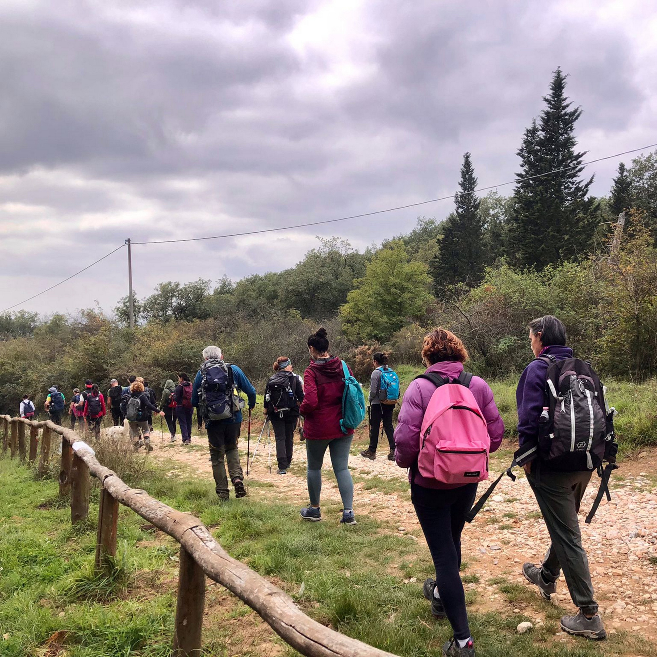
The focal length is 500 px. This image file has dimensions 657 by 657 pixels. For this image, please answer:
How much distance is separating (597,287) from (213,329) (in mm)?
21664

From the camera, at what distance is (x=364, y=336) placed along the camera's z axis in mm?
27484

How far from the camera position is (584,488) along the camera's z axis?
10.8 ft

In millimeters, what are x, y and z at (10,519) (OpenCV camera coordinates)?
(-3667, 2204, 5773)

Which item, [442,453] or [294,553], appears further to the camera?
[294,553]

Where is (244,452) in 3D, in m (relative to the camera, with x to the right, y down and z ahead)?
(-1.84, 2.73, 10.98)

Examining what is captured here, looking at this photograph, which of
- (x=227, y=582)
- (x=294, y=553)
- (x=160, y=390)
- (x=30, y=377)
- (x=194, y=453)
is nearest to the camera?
(x=227, y=582)

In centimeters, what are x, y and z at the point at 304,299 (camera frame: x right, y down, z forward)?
(-201, -244, 4159)

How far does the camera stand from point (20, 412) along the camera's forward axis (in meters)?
16.3

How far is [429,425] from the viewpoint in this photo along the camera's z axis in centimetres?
281

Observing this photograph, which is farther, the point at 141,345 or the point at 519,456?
the point at 141,345

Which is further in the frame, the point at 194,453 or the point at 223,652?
the point at 194,453

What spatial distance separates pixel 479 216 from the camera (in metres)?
46.1

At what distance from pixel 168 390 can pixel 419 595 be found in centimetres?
1086

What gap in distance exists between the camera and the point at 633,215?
19.0 m

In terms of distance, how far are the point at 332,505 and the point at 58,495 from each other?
11.5 feet

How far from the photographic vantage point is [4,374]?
113 ft

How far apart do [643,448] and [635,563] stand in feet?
13.2

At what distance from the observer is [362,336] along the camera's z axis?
27359 millimetres

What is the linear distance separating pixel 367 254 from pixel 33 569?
44.2 metres

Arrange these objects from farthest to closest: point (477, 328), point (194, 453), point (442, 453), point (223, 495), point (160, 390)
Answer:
1. point (160, 390)
2. point (477, 328)
3. point (194, 453)
4. point (223, 495)
5. point (442, 453)

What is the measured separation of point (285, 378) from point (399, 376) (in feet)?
40.0

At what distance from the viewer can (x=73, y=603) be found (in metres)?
3.54
